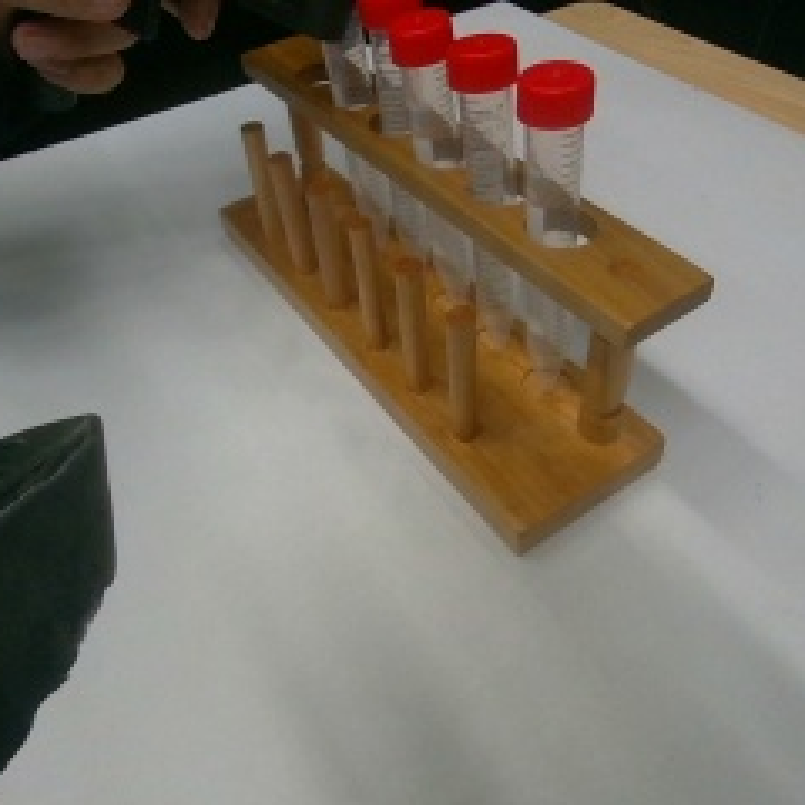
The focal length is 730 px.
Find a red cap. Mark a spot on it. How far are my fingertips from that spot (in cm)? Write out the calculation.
Where the fingertips would meet: pixel (449, 444), depth ≈ 11.2 cm
Red cap: pixel (558, 82), depth ≈ 19.3 cm
Ahead = object depth − fingertip depth = 19.3 − 11.2 = 8.1 cm
Right of the fingertips ≈ 3.6 cm
Down from the fingertips ≈ -9.2 cm
Total distance = √(ahead² + right² + down²) = √(8.1² + 3.6² + (-9.2)²) = 12.8 cm
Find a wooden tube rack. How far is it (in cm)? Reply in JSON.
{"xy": [541, 451], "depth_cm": 25.7}
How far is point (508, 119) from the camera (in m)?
0.223
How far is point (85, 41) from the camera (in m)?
0.272
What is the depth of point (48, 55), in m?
0.273
